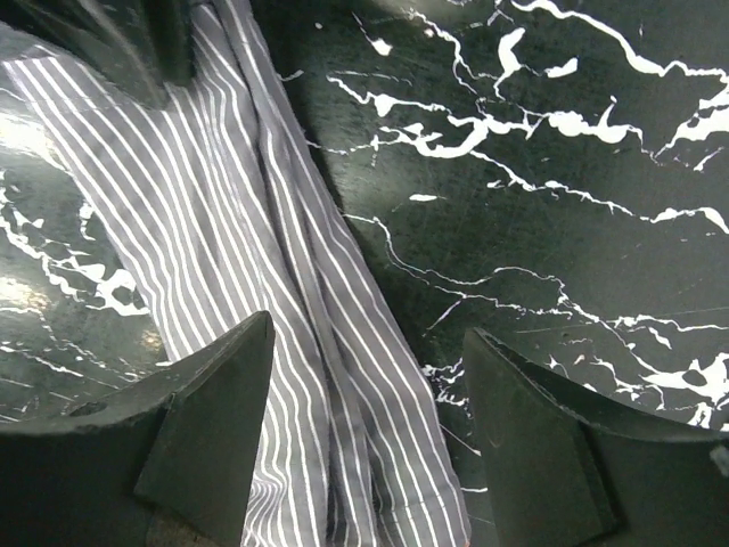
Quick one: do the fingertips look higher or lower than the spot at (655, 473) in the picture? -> Higher
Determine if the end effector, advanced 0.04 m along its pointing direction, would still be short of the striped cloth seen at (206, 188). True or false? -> True
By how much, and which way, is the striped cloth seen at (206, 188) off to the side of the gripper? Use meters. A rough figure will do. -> 0.06 m left
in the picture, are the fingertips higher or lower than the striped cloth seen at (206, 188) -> Lower
